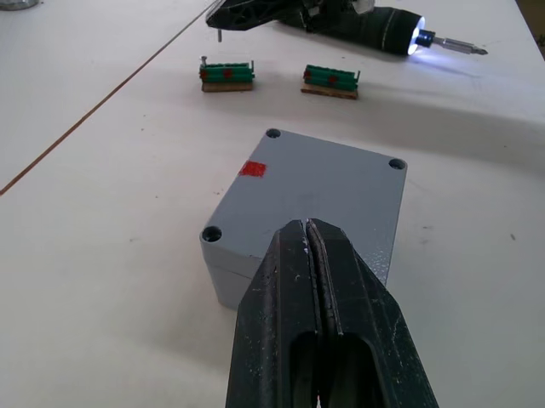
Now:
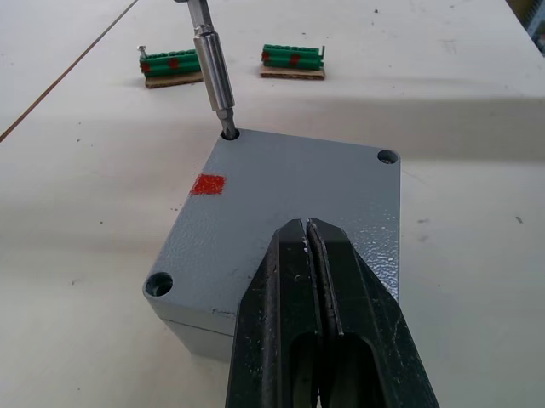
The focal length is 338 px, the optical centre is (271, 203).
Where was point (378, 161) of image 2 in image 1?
[388, 167]
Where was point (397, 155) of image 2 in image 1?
[405, 164]
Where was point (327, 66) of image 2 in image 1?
[360, 89]
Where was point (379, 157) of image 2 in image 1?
[390, 164]
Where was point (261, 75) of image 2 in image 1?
[301, 90]
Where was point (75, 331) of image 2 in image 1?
[131, 274]
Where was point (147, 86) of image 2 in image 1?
[203, 90]
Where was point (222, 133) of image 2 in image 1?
[267, 132]
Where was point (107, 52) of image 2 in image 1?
[171, 58]
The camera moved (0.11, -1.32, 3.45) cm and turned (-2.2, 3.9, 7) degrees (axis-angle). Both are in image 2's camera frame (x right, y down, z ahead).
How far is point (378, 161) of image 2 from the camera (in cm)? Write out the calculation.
Same point in image 1: (388, 167)
Lens distortion: small
Without the rotation = (388, 167) rotated by (2.2, -3.9, -7) degrees = (357, 142)
Parallax in x = 357 - 378 = -21 px
Pixels from centre = 357 - 271 = 86 px
Depth = (focal length * move right - pixels from centre * move ahead) / parallax = (338 * 0.11 - 86 * 3.45) / (-21) = (37.18 - 296.7) / (-21) = -259.52 / (-21) = 12.4 cm
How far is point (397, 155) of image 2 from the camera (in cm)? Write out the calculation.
Same point in image 1: (405, 164)
Lens distortion: small
Without the rotation = (405, 164) rotated by (2.2, -3.9, -7) degrees = (373, 137)
Parallax in x = 373 - 397 = -24 px
Pixels from centre = 373 - 271 = 102 px
Depth = (focal length * move right - pixels from centre * move ahead) / parallax = (338 * 0.11 - 102 * 3.45) / (-24) = (37.18 - 351.9) / (-24) = -314.72 / (-24) = 13.1 cm
